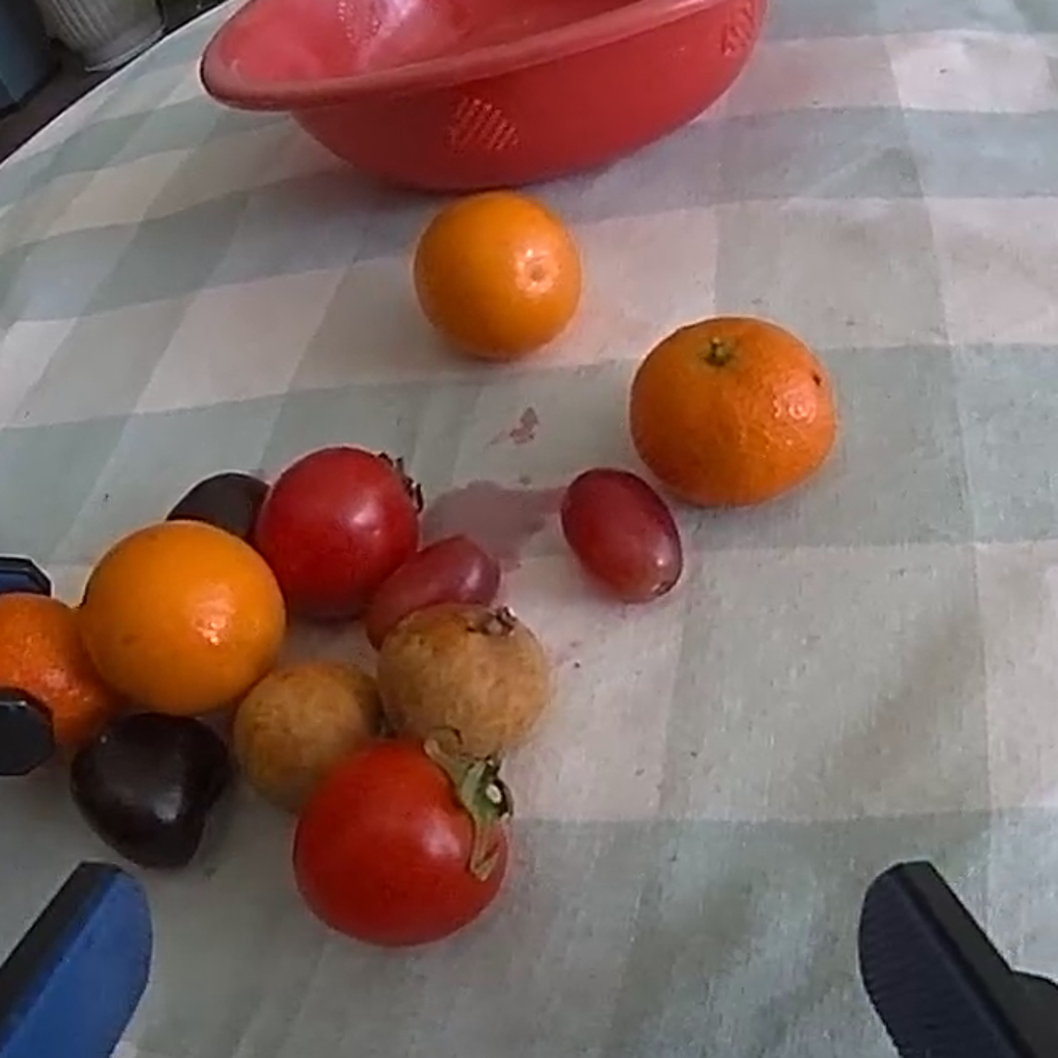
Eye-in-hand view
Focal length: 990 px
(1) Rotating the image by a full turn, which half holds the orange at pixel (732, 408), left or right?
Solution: right
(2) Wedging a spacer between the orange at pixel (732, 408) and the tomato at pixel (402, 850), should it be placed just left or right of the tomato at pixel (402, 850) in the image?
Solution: right
